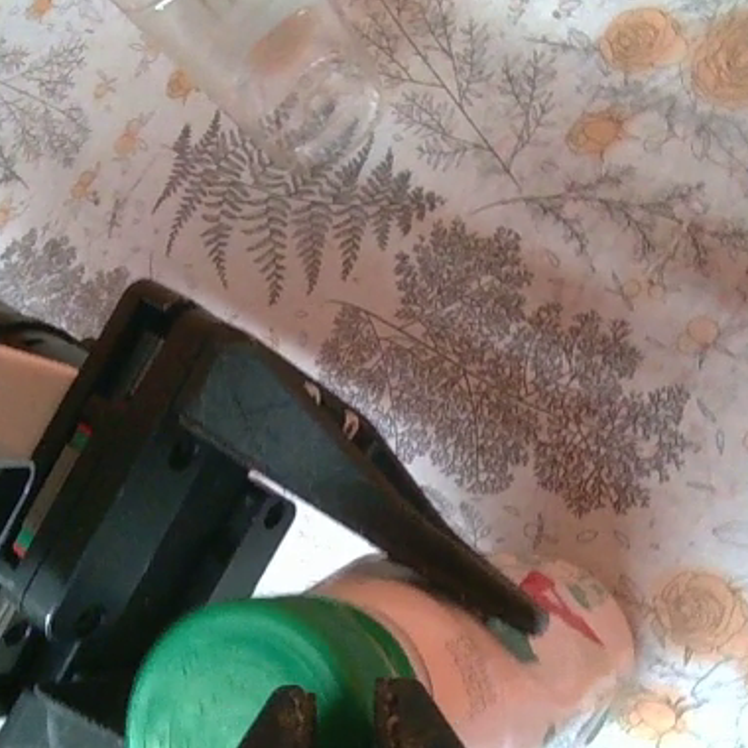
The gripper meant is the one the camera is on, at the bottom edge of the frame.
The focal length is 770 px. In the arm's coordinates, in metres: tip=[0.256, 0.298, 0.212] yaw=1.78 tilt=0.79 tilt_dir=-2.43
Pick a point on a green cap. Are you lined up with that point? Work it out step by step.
Green cap: pixel (213, 672)
Spot straight below the gripper: (354, 718)
Offset right in the image ≈ -0.019 m
Offset up in the image ≈ 0.006 m
Image right, in the arm's axes = (cos(yaw), sin(yaw)) = (cos(1.78), sin(1.78)) = (-0.208, 0.978)
Image up, in the arm's axes = (-sin(yaw), cos(yaw)) = (-0.978, -0.208)
Move = offset right × image right + offset up × image up = -0.019 × (-0.208, 0.978) + 0.006 × (-0.978, -0.208) = (-0.002, -0.020) m
Target = tip + move = (0.256, 0.298) + (-0.002, -0.020) = (0.254, 0.278) m
Length of the move = √((-0.002)² + (-0.020)²) = 0.02010 m
Lined up (within 0.02 m)? 0.02010 ≥ 0.02, so no
